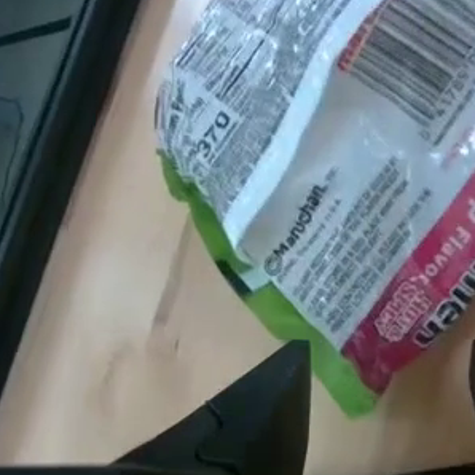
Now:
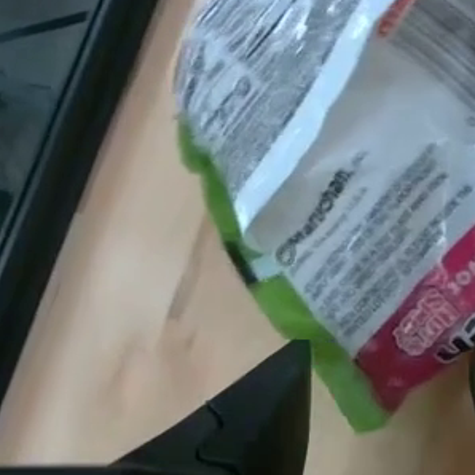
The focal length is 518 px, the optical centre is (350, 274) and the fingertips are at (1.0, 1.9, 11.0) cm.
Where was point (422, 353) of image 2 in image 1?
[401, 338]
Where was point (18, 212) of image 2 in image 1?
[6, 230]
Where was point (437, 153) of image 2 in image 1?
[398, 164]
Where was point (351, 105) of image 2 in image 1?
[320, 129]
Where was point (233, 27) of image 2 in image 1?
[209, 67]
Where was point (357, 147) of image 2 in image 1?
[329, 165]
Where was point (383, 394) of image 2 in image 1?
[370, 379]
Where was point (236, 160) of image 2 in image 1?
[222, 184]
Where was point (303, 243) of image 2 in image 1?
[288, 252]
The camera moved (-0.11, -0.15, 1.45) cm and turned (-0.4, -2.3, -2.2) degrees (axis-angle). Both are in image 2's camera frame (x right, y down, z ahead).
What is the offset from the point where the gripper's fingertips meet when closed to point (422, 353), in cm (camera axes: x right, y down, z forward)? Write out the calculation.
Same point in image 1: (401, 338)
Lens distortion: small
With the camera's turn undone = (401, 338) rotated by (0.4, 2.3, 2.2) degrees = (420, 337)
Shift in y = 337 − 353 = -16 px
Pixels from centre = 337 − 274 = 63 px
Depth = (focal length × move down − pixels from centre × move ahead) ÷ shift = (518 × (-0.15) − 63 × 1.45) ÷ (-16) = (-77.7 − 91.35) ÷ (-16) = -169.05 ÷ (-16) = 10.6 cm
Right of the camera = (x − centre x) × depth ÷ focal length = (422 − 350) × 10.6 ÷ 518 = 1.5 cm
Down from the camera = (y − centre y) × depth ÷ focal length = (353 − 274) × 10.6 ÷ 518 = 1.6 cm
From the fingertips = (right, down, depth) − fingertips = (1.5, 1.6, 10.6) − (1.0, 1.9, 11.0) = (0.5, -0.3, -0.4) cm
Between the fingers? yes
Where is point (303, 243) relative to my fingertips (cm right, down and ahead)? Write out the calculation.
Same point in image 1: (288, 252)
Lens distortion: small
With the camera's turn undone = (288, 252) rotated by (0.4, 2.3, 2.2) degrees = (310, 247)
Shift in x = 310 − 303 = 7 px, too small to triangulate
Estimated depth ≈ 10.1 cm
Right of the camera = (x − centre x) × depth ÷ focal length = (303 − 350) × 10.1 ÷ 518 = -0.9 cm
Down from the camera = (y − centre y) × depth ÷ focal length = (243 − 274) × 10.1 ÷ 518 = -0.6 cm
From the fingertips = (right, down, depth) − fingertips = (-0.9, -0.6, 10.1) − (1.0, 1.9, 11.0) = (-1.9, -2.5, -0.9) cm
Between the fingers? no
